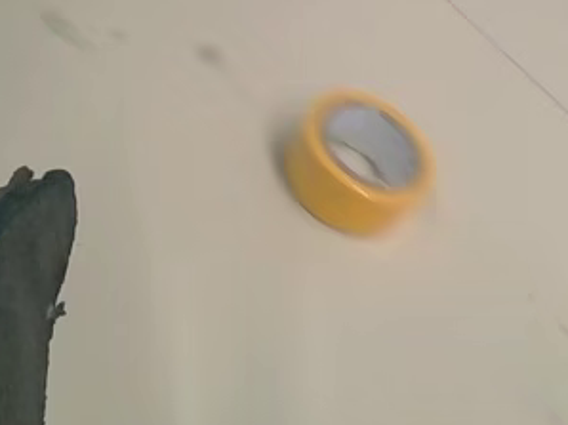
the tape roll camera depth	10 inches
